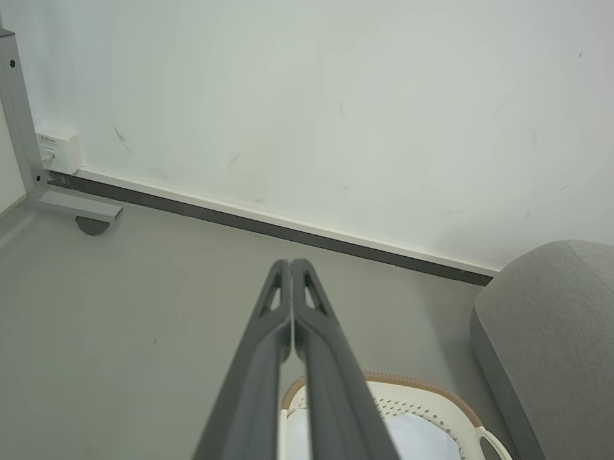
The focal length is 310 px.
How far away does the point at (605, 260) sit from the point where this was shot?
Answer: ~53.4 cm
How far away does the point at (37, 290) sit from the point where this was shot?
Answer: ~53.6 cm
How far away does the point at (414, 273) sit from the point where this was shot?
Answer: ~92.3 cm
